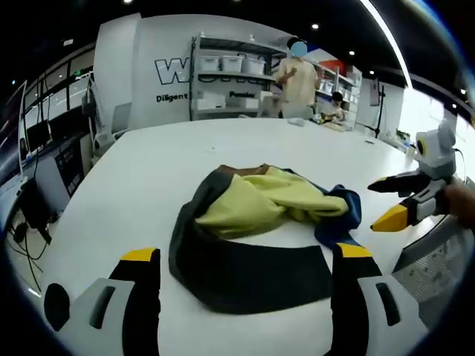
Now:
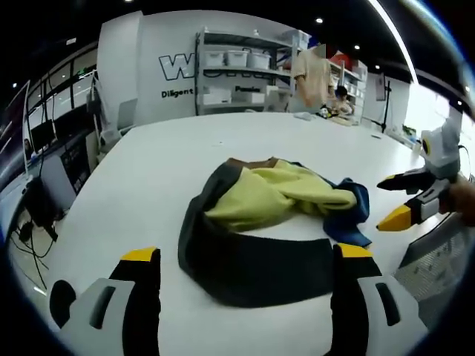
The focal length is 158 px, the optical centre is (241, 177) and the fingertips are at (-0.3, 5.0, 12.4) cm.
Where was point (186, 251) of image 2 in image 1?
[177, 258]
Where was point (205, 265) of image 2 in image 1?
[195, 272]
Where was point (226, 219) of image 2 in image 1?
[216, 227]
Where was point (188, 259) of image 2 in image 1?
[178, 266]
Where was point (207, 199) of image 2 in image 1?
[197, 206]
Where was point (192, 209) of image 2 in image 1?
[183, 216]
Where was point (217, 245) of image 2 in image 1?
[207, 252]
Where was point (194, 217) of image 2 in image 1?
[184, 225]
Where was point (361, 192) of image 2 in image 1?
[352, 199]
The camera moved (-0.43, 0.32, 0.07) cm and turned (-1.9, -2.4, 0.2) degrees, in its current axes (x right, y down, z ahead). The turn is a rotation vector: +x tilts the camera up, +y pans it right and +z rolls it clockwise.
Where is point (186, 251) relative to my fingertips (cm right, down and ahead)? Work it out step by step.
Match in image 1: (177, 258)
Lens distortion: too large to triangulate
Depth ≈ 14.9 cm
Right of the camera ≈ -5.9 cm
Down from the camera ≈ 7.9 cm
Offset = (right, down, depth) - fingertips = (-5.9, 7.9, 14.9) - (-0.3, 5.0, 12.4) = (-5.6, 2.9, 2.5) cm
If I closed now, would that point be between the fingertips? no
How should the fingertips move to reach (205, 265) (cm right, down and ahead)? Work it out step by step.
Match in image 1: (195, 272)
Lens distortion: too large to triangulate
Depth ≈ 15.8 cm
Right of the camera ≈ -4.1 cm
Down from the camera ≈ 10.1 cm
Offset = (right, down, depth) - fingertips = (-4.1, 10.1, 15.8) - (-0.3, 5.0, 12.4) = (-3.8, 5.1, 3.4) cm
If I closed now, would that point be between the fingertips? no
